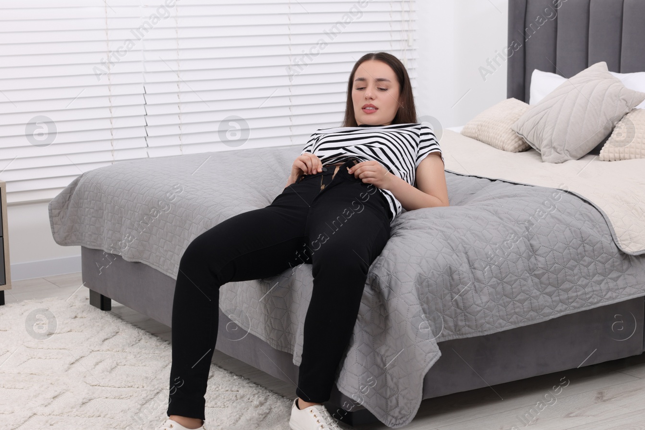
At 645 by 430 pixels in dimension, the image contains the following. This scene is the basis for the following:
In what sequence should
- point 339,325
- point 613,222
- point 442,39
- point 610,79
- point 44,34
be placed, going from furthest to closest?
point 442,39 > point 44,34 > point 610,79 > point 613,222 > point 339,325

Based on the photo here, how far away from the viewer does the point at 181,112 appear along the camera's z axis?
3872 millimetres

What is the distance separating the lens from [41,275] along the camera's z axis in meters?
3.58

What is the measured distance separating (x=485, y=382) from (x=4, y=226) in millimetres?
1974

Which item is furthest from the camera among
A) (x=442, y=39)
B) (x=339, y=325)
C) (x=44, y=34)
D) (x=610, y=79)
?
(x=442, y=39)

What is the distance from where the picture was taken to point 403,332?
1.68 meters

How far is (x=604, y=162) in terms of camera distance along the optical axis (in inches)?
108

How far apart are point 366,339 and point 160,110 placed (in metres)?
2.39

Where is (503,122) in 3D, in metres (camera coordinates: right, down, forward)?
(0.75, -0.38, 3.22)

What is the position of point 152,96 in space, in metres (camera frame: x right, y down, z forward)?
(-0.82, -0.57, 3.79)

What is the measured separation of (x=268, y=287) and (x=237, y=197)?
0.44 meters

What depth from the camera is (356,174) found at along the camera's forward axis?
1.98 metres

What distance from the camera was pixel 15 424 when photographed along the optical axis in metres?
1.94

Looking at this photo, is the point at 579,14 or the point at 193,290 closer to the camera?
the point at 193,290

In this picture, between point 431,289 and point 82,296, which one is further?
point 82,296

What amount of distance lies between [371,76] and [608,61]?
5.45 feet

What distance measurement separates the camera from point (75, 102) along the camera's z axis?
358 centimetres

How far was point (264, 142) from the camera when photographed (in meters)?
4.12

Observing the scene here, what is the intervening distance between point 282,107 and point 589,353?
2434mm

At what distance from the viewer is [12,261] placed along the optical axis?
353 centimetres

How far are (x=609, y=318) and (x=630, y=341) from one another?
4.8 inches

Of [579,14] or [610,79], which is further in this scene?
[579,14]

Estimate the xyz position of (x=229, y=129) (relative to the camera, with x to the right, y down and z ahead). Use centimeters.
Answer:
(-48, -44, 400)
